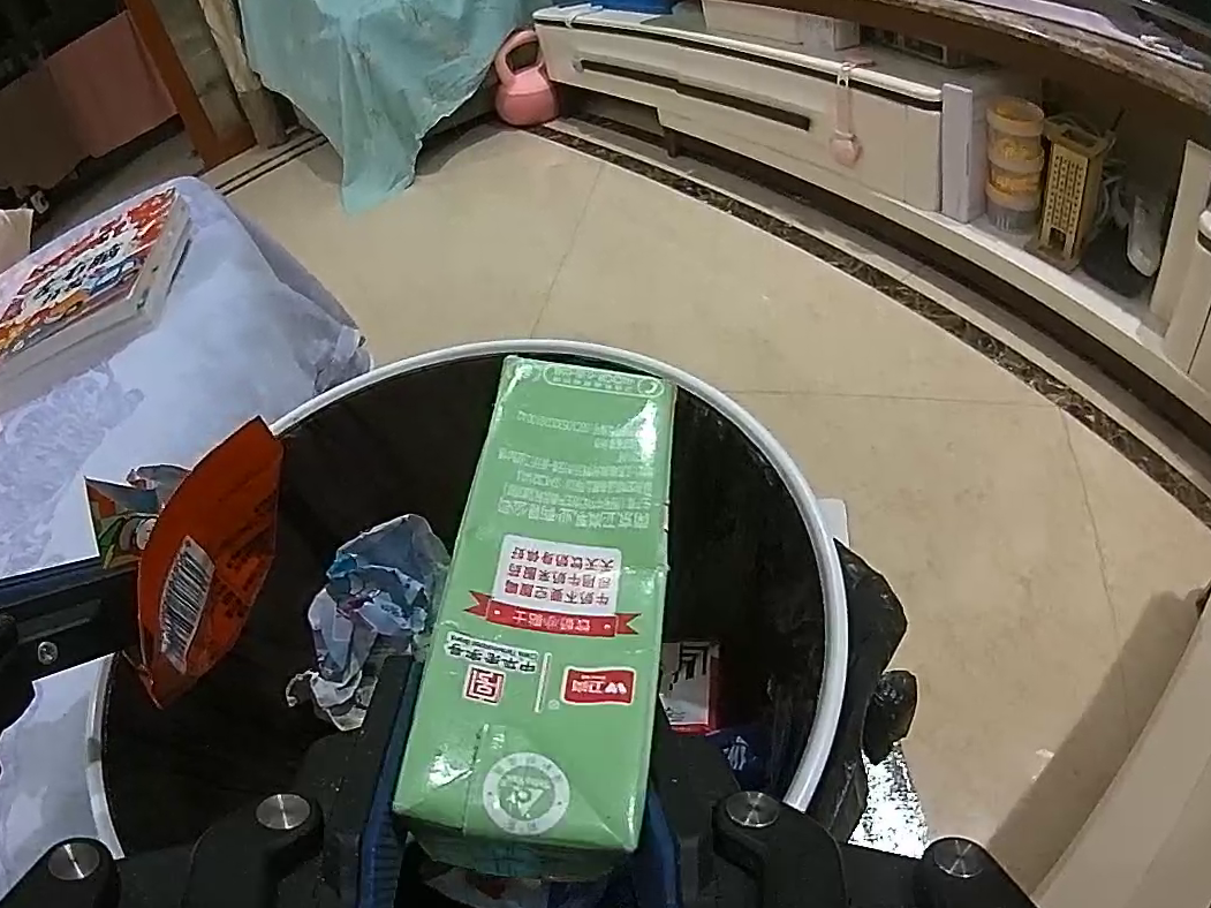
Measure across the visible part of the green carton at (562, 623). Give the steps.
Actual size ≈ 3.2 cm
Edges: (440, 604), (659, 639)
Size in the image = sqrt((659 - 440)^2 + (639 - 604)^2) = 222 px
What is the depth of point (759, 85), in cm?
103.6
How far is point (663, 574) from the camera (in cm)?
10.3
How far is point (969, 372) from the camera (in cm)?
81.2
